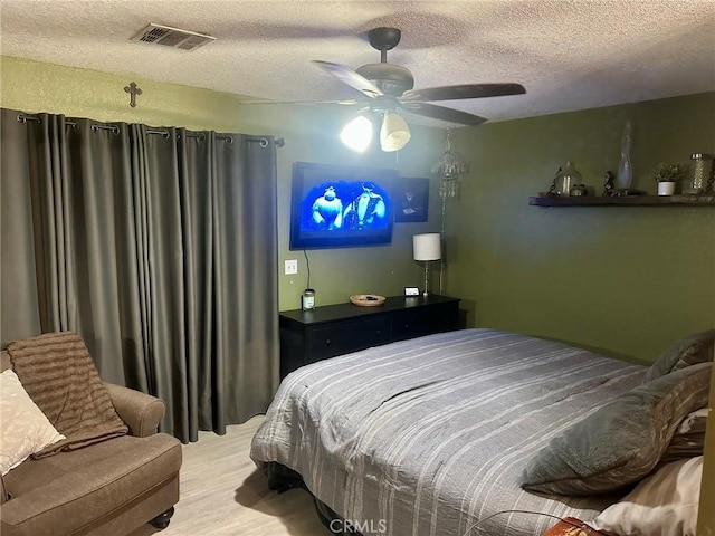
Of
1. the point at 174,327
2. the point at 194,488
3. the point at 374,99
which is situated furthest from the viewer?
the point at 174,327

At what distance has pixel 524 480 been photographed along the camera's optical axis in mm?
1721

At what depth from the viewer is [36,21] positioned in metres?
2.22

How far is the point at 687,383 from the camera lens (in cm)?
172

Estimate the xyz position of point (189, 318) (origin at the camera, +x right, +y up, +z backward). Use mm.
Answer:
(-1115, -337, -3387)

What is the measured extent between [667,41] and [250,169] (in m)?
2.54

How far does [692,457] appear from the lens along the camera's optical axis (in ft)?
5.12

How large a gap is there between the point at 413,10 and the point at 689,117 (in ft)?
7.91

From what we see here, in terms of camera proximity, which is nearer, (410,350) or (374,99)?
(374,99)

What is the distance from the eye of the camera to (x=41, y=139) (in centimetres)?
281

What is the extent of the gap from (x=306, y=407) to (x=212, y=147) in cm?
187

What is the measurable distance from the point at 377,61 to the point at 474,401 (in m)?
1.81

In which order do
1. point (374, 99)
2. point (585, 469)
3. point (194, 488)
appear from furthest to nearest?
point (194, 488) → point (374, 99) → point (585, 469)

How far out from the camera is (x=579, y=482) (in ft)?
5.26

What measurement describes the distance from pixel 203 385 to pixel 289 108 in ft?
7.04

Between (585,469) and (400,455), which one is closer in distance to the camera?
(585,469)

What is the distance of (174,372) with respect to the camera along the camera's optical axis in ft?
11.2

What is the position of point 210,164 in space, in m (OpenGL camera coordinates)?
(-0.97, 0.69, -3.39)

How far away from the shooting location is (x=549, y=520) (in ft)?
5.17

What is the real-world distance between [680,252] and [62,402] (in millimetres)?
3888

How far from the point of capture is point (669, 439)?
1.57 m

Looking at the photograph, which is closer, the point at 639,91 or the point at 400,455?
the point at 400,455

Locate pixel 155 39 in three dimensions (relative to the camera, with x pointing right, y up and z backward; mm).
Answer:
(-949, 1075, -2402)
